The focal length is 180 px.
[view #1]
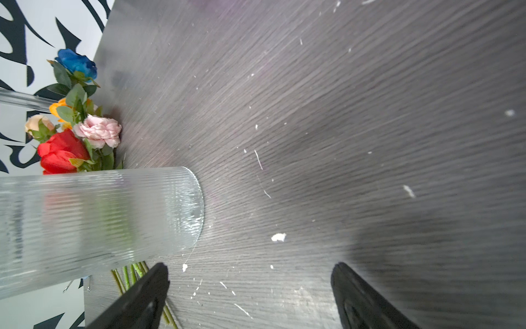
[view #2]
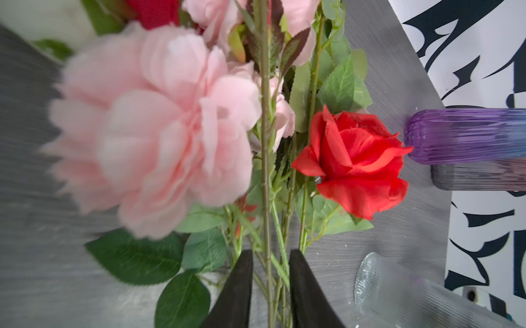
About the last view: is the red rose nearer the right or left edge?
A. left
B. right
B.
